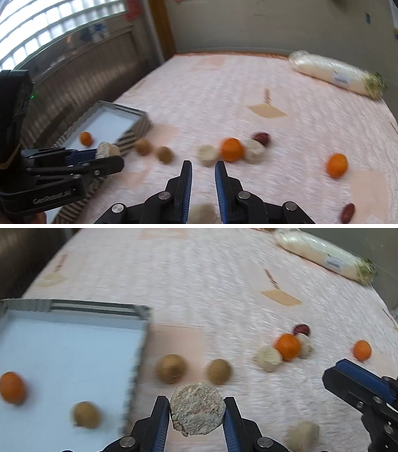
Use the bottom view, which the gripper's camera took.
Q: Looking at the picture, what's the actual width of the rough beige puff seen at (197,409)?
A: 1.1 inches.
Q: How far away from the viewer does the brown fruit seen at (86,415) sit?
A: 5.8 inches.
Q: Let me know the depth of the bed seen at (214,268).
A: 13.2 inches.
